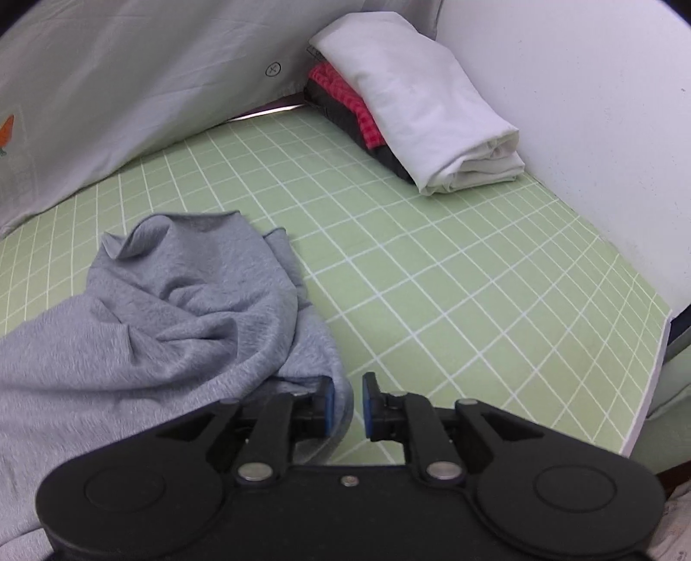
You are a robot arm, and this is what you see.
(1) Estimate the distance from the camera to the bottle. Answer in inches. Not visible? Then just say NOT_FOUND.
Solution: NOT_FOUND
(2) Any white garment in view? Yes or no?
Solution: Yes.
